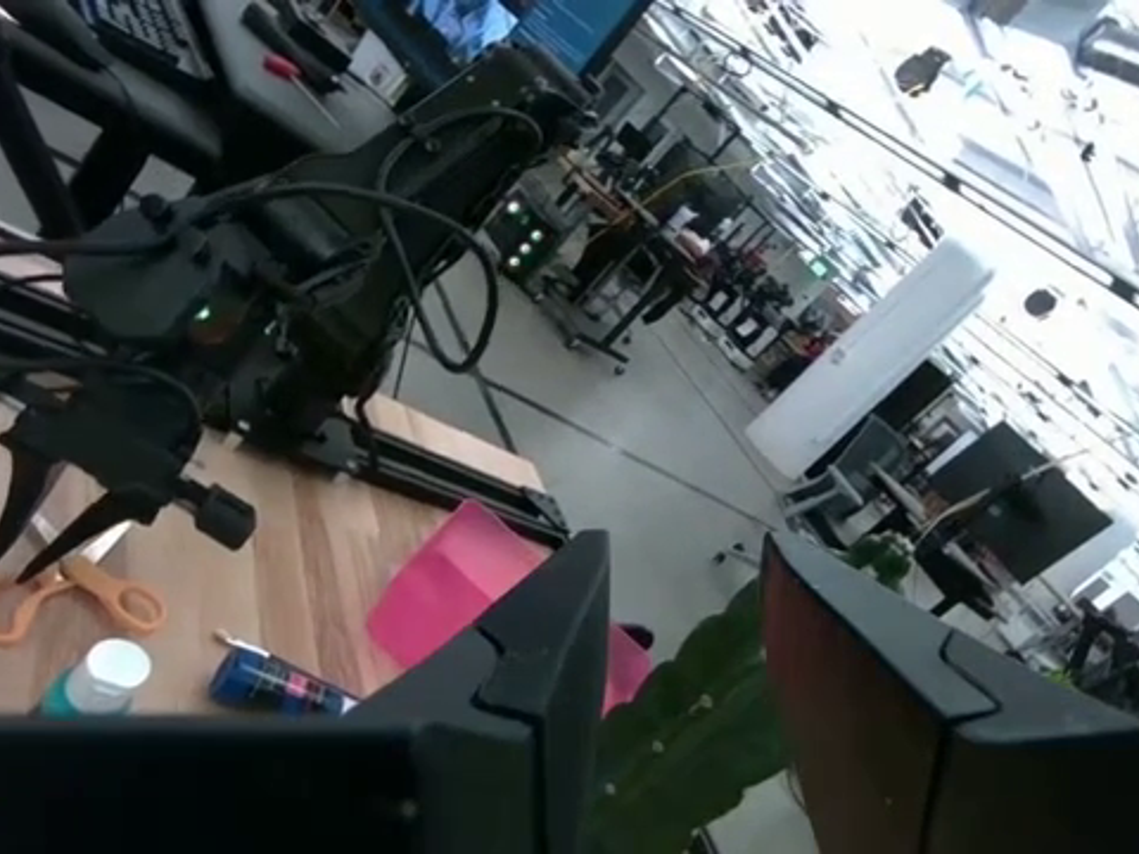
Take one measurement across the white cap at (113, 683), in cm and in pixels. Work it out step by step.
Physical size ≈ 2.6 cm
Endpoints: (84, 660), (131, 697)
Apparent size = √((131 − 84)² + (697 − 660)²) = 60 px
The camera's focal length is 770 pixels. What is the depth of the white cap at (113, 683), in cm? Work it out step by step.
Depth = focal length × physical size / apparent size = 770 × 2.6 / 60 = 33.4 cm
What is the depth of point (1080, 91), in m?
4.027
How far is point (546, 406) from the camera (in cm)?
400.2
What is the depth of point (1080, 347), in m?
4.732
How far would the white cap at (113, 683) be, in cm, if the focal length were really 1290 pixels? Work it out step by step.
Depth = focal length × physical size / apparent size = 1290 × 2.6 / 60 = 55.9 cm
